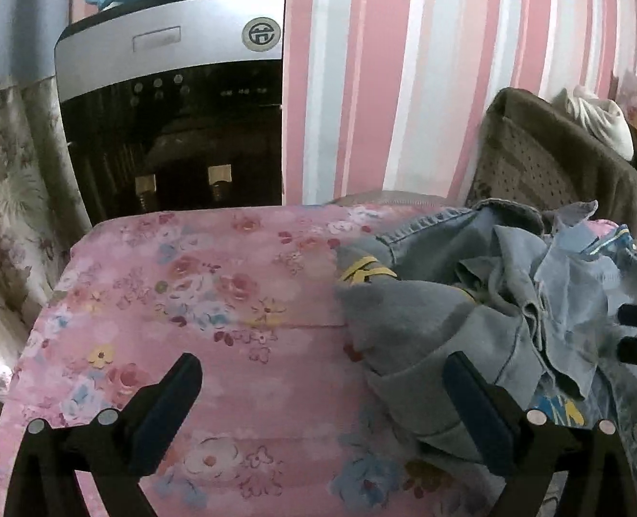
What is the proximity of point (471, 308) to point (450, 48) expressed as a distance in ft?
2.586

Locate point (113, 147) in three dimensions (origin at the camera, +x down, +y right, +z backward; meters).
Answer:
(-0.173, -0.311, -0.351)

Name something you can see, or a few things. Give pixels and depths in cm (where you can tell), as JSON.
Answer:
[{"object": "jacket", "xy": [489, 302]}, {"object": "pink floral sheet", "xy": [225, 302], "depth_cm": 22.6}]

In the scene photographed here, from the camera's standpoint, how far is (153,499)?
0.104 metres

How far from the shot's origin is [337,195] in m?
0.849

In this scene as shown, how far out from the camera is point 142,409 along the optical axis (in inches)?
2.61

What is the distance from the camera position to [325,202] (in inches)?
33.76

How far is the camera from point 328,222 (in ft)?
1.064

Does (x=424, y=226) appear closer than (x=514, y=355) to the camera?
No

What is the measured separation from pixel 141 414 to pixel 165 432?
1.2 cm

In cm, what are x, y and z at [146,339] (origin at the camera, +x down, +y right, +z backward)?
(5.9, -13.0, -19.1)

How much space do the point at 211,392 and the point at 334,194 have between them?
742 mm

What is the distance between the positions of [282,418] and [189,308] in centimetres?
11.6

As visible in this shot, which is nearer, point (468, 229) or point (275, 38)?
point (468, 229)

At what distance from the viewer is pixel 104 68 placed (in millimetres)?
263

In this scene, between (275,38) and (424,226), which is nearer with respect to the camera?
(424,226)

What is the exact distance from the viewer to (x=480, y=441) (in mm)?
68

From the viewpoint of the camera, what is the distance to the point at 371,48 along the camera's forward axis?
1.912 ft
